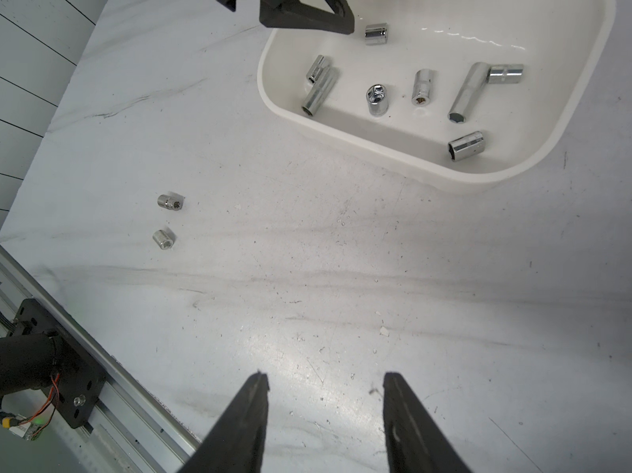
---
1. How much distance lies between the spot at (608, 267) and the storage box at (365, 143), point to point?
20.1cm
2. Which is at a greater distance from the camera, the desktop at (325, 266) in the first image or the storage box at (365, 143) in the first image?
The desktop
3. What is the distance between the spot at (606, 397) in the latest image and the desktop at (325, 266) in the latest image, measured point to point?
22.7cm
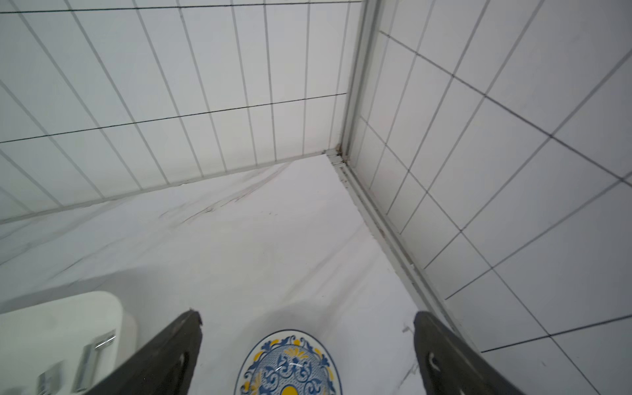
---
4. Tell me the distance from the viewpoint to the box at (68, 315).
31.2cm
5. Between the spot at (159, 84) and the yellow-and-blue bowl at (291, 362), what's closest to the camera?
The yellow-and-blue bowl at (291, 362)
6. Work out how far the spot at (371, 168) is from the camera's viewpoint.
54.6cm
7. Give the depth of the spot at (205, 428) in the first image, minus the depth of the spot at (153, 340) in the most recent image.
20.5cm
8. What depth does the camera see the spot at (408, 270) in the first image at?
23.8cm
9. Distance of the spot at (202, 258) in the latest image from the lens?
39.9cm
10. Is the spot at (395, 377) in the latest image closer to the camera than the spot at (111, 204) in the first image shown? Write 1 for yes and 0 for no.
1
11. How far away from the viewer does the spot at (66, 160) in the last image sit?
43.3cm
